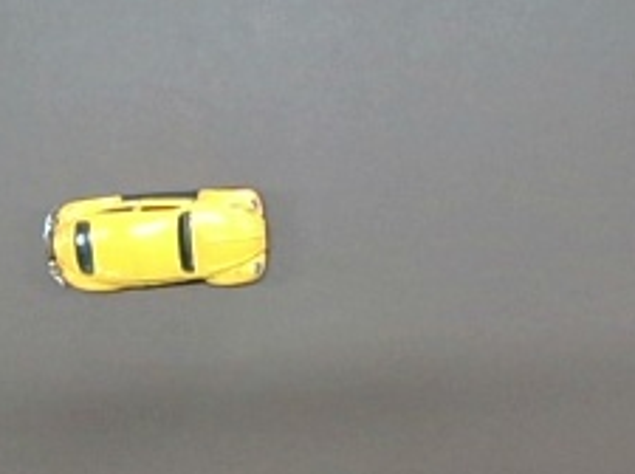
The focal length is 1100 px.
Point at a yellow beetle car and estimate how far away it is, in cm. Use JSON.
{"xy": [114, 244], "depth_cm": 53.1}
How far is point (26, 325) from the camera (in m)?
0.57
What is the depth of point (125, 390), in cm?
57.8
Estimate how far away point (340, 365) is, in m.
0.57
